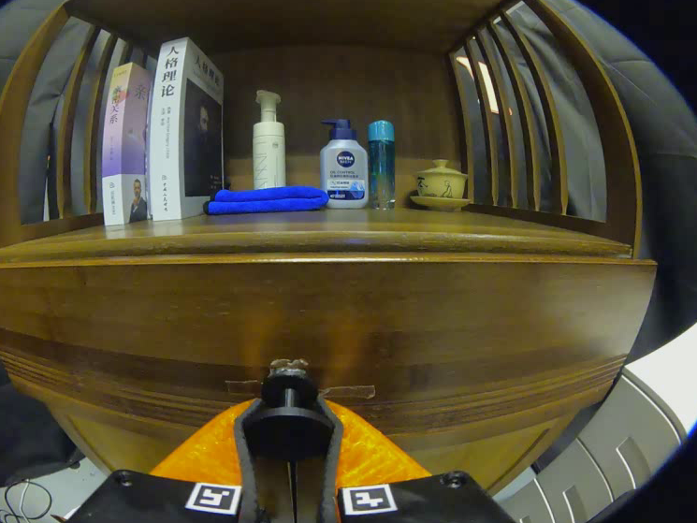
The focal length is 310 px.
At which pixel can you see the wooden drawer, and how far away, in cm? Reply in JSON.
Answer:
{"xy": [309, 328], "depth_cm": 14.8}

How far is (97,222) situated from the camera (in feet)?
0.894

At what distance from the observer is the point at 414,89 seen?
451 millimetres

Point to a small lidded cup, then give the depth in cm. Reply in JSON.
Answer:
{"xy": [442, 182], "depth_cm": 39.7}

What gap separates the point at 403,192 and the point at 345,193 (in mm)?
151

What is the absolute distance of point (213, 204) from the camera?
30.2cm

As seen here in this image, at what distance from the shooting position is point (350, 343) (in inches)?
5.96

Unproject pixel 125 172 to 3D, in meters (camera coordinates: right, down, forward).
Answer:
(-0.231, -0.118, 0.253)

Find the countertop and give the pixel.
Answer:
(309,230)

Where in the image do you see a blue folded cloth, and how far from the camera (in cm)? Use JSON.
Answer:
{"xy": [267, 200], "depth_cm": 32.2}

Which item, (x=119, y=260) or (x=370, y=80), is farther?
(x=370, y=80)

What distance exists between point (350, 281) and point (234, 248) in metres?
0.060

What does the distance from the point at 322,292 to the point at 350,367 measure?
0.050 m

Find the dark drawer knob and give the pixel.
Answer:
(289,396)

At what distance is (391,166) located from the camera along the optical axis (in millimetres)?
394

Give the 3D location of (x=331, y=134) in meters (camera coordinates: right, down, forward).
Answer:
(-0.016, -0.190, 0.367)

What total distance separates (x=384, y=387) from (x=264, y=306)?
85 mm

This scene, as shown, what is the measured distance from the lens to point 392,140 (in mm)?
382

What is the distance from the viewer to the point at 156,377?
148mm

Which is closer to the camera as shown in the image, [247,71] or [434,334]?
[434,334]

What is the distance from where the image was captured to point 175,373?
149mm

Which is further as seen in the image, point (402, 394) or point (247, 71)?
point (247, 71)
